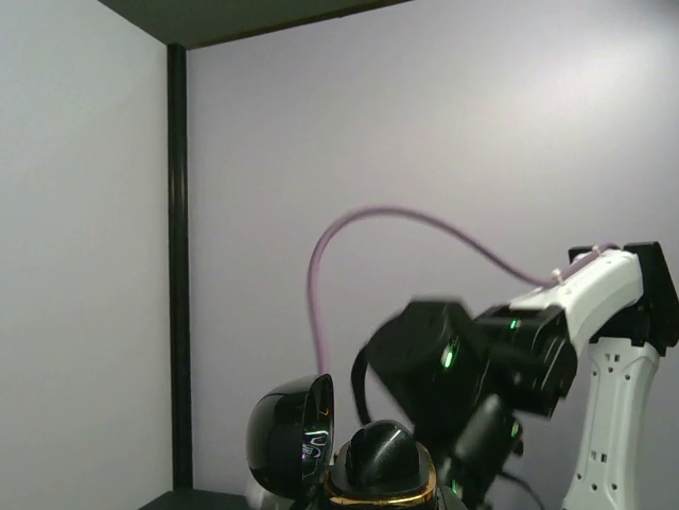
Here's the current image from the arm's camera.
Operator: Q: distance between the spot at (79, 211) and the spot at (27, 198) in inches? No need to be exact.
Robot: 3
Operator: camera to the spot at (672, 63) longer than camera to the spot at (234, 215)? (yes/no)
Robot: No
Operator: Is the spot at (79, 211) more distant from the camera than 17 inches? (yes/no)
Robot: Yes
